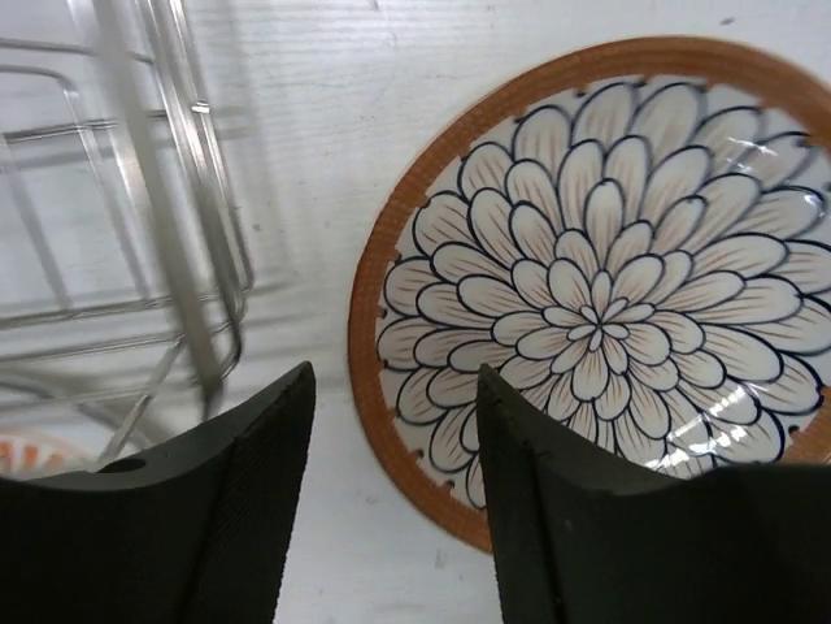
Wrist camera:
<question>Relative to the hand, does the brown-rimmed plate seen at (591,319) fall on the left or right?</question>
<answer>right</answer>
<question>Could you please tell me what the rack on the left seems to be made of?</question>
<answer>Metal wire, it seems.</answer>
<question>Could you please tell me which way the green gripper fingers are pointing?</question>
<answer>The fingers are actually black, and they point upward in the photo.</answer>
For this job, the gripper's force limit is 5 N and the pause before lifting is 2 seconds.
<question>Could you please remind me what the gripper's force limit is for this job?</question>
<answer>The gripper's force limit for this job is 5 N.</answer>
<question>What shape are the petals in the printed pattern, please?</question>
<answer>The petals are elongated ovals with rounded tips.</answer>
